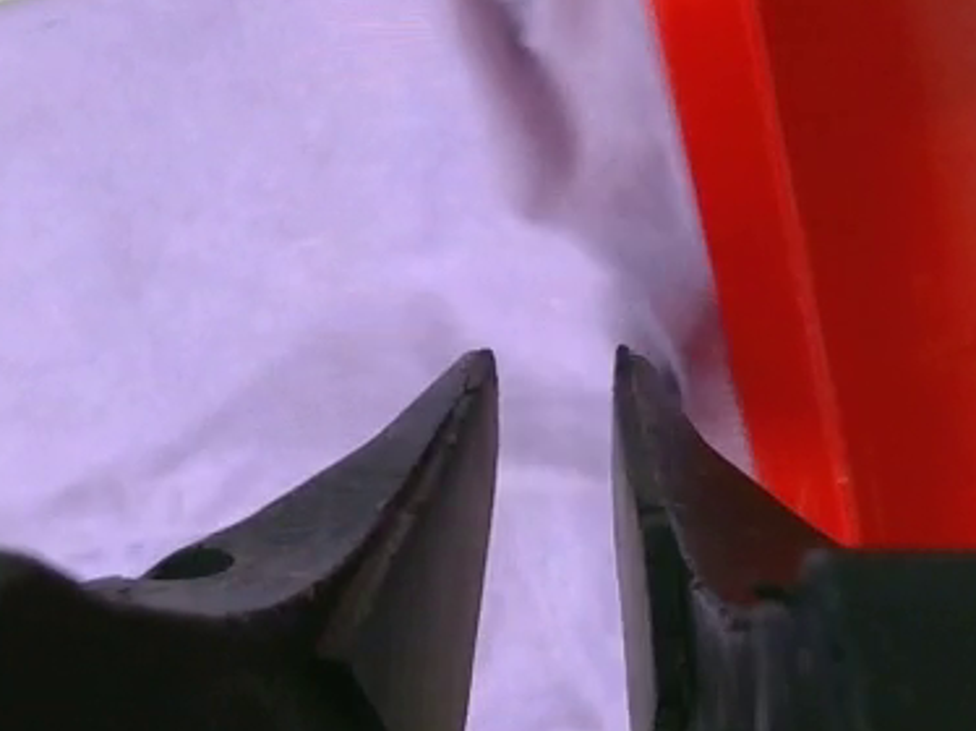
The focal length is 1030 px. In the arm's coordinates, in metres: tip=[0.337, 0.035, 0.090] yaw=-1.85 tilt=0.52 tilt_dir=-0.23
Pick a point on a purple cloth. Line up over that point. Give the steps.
Purple cloth: pixel (100, 254)
Going straight down, the gripper lands at: (576, 209)
Offset right in the image ≈ -0.106 m
Offset up in the image ≈ -0.011 m
Image right, in the arm's axes = (cos(yaw), sin(yaw)) = (cos(-1.85), sin(-1.85)) = (-0.276, -0.961)
Image up, in the arm's axes = (-sin(yaw), cos(yaw)) = (0.961, -0.276)
Move = offset right × image right + offset up × image up = -0.106 × (-0.276, -0.961) + (-0.011) × (0.961, -0.276) = (0.019, 0.105) m
Target = tip + move = (0.337, 0.035) + (0.019, 0.105) = (0.356, 0.140) m
Distance to move = √(0.019² + 0.105²) = 0.107 m
Lined up before moving (within 0.02 m)? 0.107 ≥ 0.02, so no
